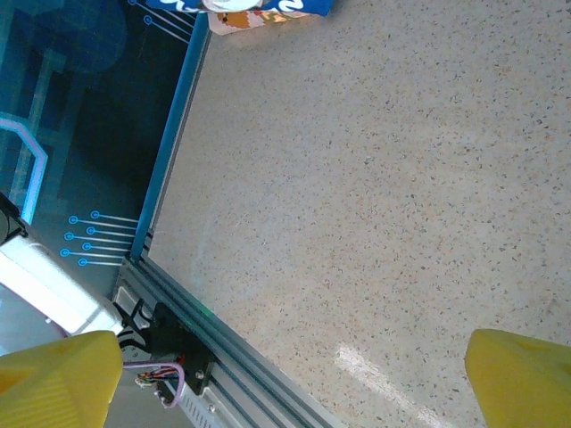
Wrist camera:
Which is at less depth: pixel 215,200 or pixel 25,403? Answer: Pixel 25,403 is nearer the lens.
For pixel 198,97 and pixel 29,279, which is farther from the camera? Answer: It's pixel 198,97.
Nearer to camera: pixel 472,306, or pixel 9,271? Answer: Pixel 472,306 sits closer.
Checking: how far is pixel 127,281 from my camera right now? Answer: 78.8 cm.
